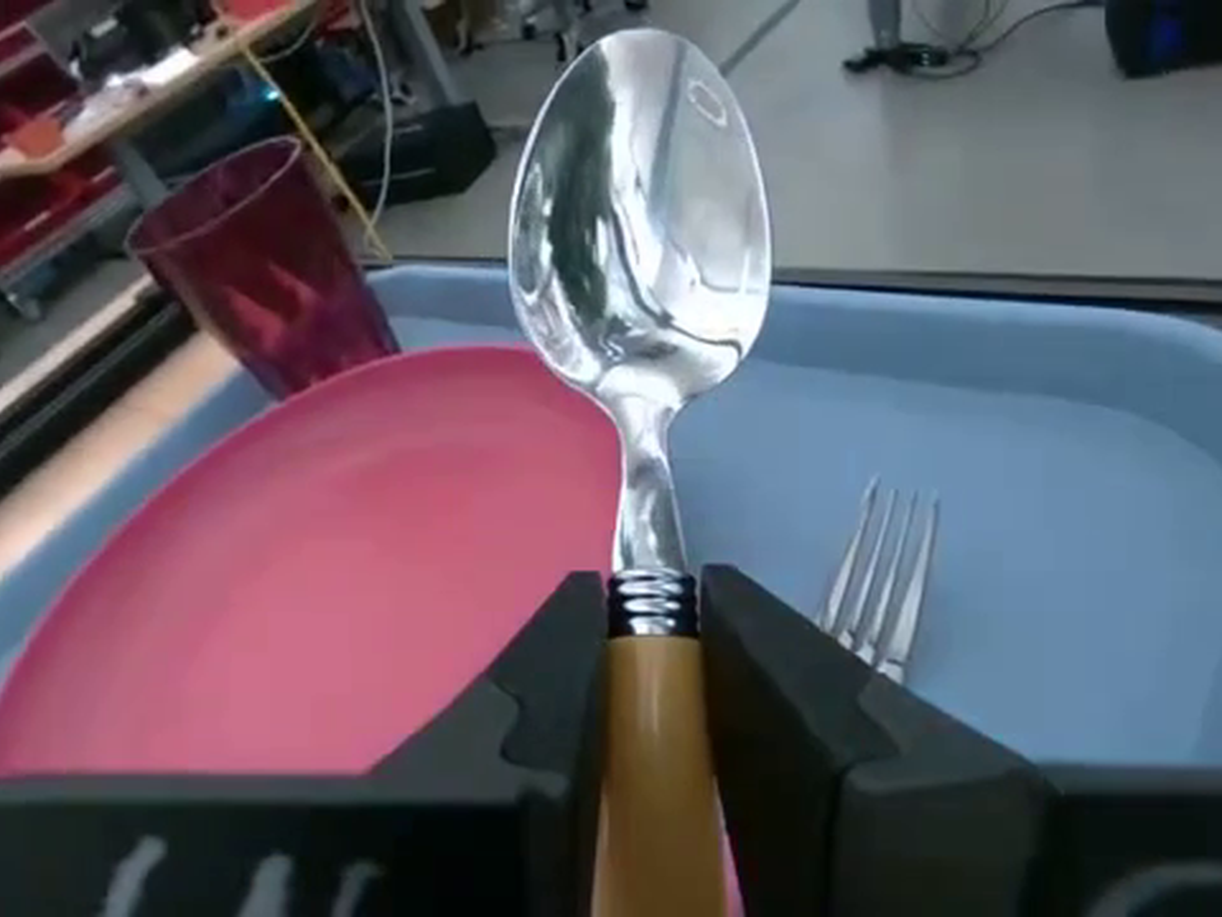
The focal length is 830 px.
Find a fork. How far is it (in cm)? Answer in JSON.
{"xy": [869, 615], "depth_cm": 22.0}
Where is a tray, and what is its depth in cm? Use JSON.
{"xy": [1134, 454], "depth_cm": 22.4}
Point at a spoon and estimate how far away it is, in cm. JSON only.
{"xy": [637, 207], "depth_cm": 12.0}
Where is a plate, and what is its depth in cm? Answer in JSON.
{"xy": [314, 587], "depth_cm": 31.4}
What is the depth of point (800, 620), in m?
0.088
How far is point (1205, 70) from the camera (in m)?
1.883
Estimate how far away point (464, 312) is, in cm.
41.7
